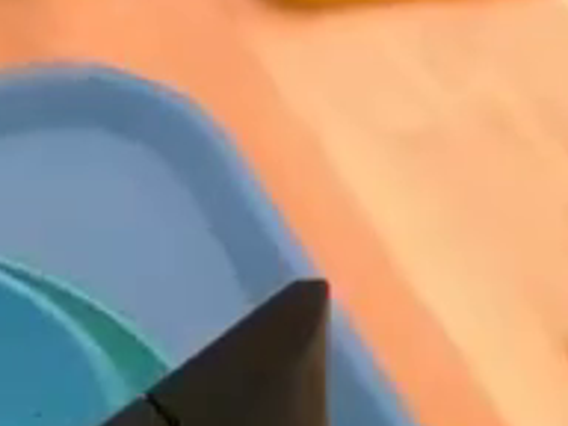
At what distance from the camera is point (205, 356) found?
8.5 centimetres

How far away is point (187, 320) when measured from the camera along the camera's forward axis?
38.3 centimetres

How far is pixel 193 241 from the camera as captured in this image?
40.9cm

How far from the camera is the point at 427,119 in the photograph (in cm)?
50.3

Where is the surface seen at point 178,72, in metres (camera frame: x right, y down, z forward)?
(-0.051, -0.071, 0.481)

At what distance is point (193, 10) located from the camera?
0.517 m

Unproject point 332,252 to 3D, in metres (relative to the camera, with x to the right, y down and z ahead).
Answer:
(0.023, 0.017, 0.426)

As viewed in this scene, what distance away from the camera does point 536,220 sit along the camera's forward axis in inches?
18.50

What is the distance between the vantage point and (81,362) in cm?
31.4

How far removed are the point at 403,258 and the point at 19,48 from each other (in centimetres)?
20.8

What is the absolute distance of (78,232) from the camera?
39.8cm

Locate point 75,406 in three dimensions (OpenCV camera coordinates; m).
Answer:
(-0.064, 0.060, 0.311)

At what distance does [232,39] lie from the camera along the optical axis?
50.7 centimetres

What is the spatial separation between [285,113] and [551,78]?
0.178 meters
